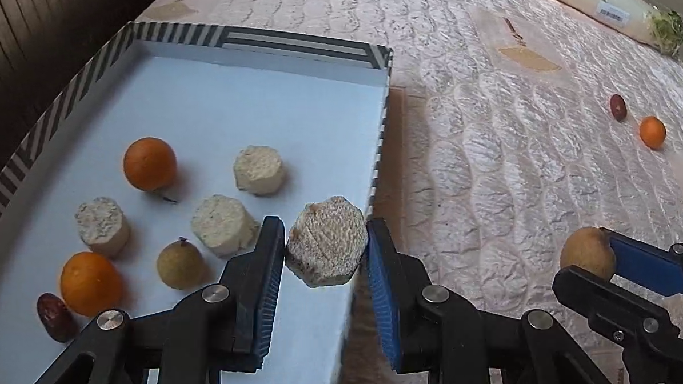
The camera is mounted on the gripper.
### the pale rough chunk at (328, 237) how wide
That'd be about 2.4cm.

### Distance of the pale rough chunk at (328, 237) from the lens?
The pale rough chunk at (328, 237) sits about 10.9cm away.

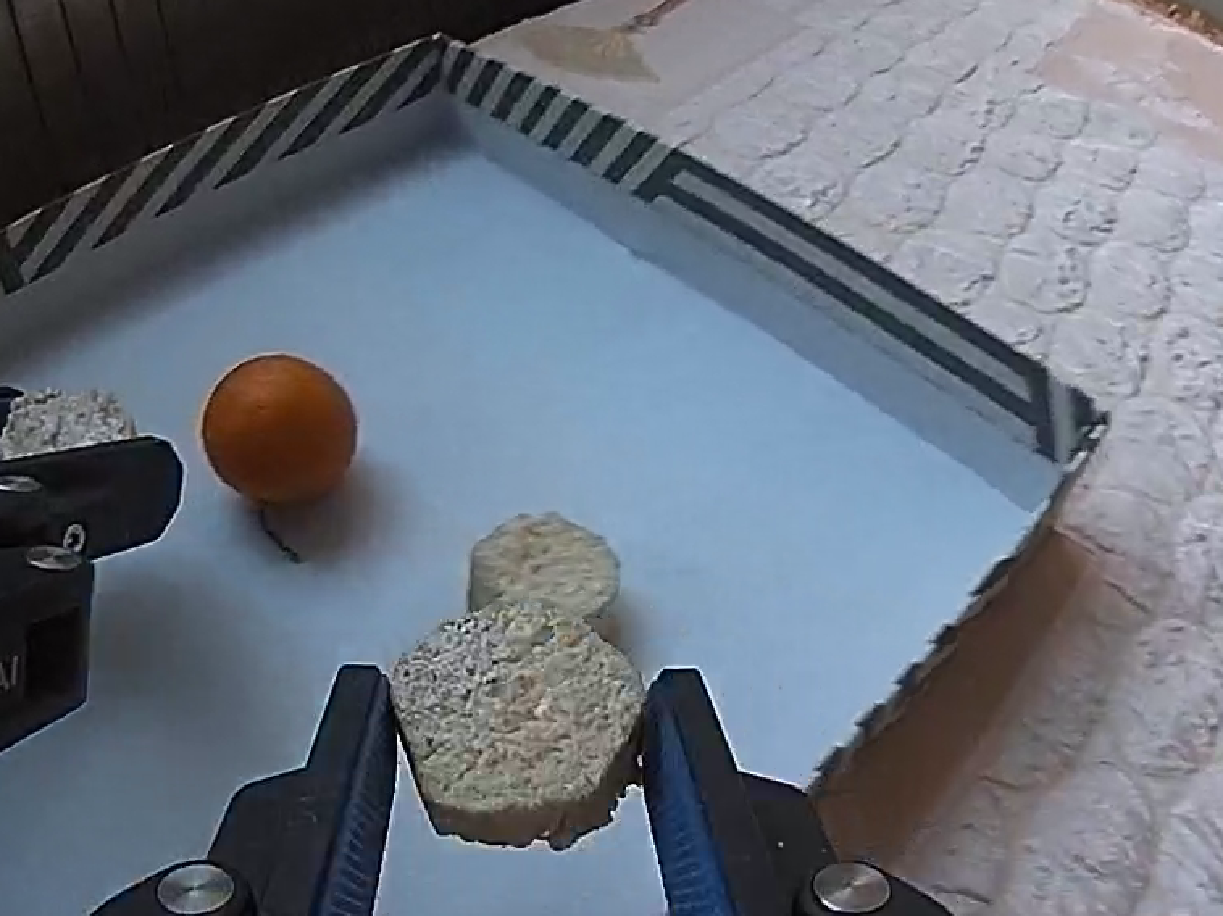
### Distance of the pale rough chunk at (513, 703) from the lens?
The pale rough chunk at (513, 703) sits about 11.4cm away.

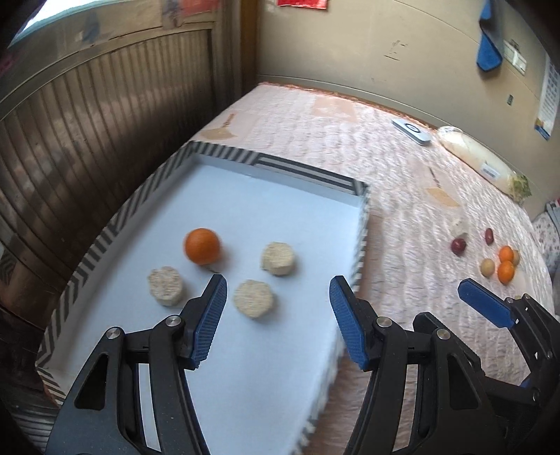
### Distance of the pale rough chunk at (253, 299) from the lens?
The pale rough chunk at (253, 299) sits about 15.2cm away.

